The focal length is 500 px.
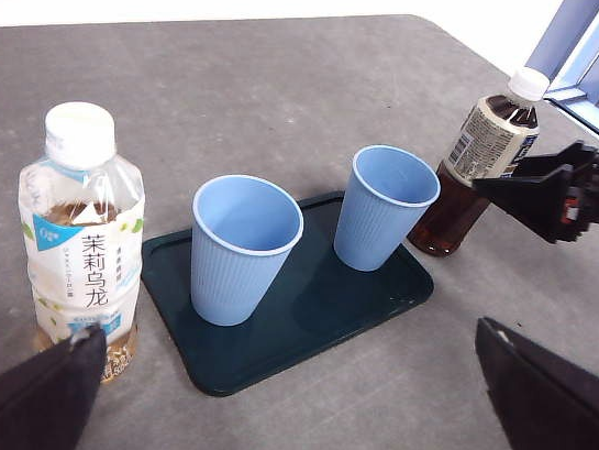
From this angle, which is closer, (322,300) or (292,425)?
(292,425)

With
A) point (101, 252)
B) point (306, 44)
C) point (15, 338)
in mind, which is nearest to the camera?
point (101, 252)

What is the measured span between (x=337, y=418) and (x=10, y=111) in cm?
46.7

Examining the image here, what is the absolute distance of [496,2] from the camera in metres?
1.30

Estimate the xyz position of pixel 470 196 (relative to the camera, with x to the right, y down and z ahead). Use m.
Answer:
(0.175, -0.029, 0.511)

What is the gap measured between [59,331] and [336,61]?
68.1cm

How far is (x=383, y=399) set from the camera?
422 mm

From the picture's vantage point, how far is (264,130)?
653mm

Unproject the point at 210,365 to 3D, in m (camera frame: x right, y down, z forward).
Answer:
(-0.070, 0.111, 0.395)

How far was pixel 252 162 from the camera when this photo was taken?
1.970 ft

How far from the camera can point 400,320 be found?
1.598 feet

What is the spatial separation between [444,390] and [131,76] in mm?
532

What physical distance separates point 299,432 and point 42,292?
213 mm

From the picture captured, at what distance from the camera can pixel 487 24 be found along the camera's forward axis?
1.36m

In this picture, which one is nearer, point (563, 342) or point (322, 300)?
point (322, 300)

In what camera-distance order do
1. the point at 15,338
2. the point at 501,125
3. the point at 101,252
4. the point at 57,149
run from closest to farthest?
the point at 57,149, the point at 101,252, the point at 15,338, the point at 501,125

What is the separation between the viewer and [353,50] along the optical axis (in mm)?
902

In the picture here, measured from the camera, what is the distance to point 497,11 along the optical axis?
1340 millimetres

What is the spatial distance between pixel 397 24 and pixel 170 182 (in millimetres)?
724

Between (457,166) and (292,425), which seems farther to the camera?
(457,166)

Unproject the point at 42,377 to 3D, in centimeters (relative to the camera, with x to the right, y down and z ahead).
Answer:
(-4.9, 2.9, 9.6)

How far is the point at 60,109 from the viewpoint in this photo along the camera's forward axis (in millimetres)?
238

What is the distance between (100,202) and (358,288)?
0.30 metres
